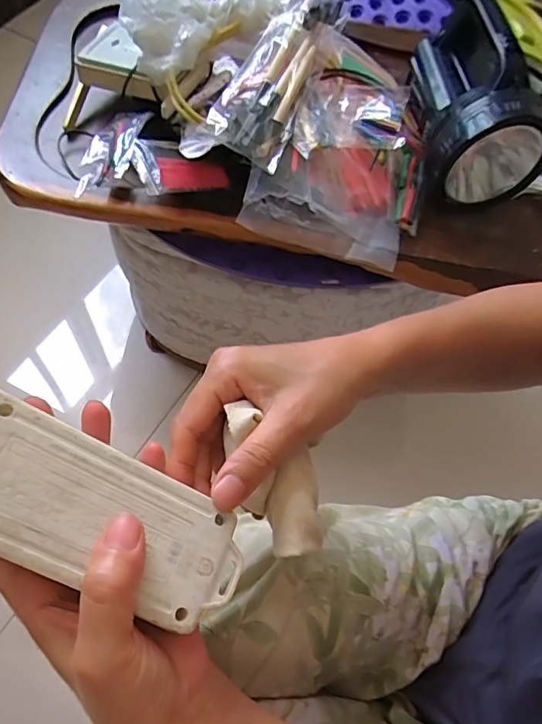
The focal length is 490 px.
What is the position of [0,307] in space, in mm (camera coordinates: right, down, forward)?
(-1096, -214, 1936)

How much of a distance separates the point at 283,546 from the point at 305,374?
3.43 inches

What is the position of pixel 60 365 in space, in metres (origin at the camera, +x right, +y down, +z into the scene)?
(-0.942, 0.019, 2.128)

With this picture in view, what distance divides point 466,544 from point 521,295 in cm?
20.2

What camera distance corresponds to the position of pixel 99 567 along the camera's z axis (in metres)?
0.175

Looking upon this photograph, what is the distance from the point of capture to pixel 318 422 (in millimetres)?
245

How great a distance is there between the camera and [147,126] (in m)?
0.521

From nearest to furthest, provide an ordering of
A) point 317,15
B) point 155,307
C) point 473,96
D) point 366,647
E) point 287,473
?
point 287,473, point 366,647, point 473,96, point 317,15, point 155,307

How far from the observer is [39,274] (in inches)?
75.22

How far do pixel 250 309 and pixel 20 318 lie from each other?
5.695 feet

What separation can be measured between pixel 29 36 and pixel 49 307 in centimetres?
107.6

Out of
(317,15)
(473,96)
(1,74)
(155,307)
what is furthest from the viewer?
(1,74)

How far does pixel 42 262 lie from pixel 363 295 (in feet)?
5.355

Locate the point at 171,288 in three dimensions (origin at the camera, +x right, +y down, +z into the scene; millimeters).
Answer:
(-130, -92, 640)

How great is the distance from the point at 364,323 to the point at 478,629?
406 mm

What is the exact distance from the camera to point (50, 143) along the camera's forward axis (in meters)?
0.544

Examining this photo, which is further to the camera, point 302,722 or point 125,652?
point 302,722

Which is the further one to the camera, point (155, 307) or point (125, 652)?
point (155, 307)

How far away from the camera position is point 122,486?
0.202 metres

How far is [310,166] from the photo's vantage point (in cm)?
51.2

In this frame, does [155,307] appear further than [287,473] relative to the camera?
Yes

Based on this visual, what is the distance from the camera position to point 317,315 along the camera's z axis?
62.5 cm

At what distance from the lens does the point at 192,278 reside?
1.988 feet
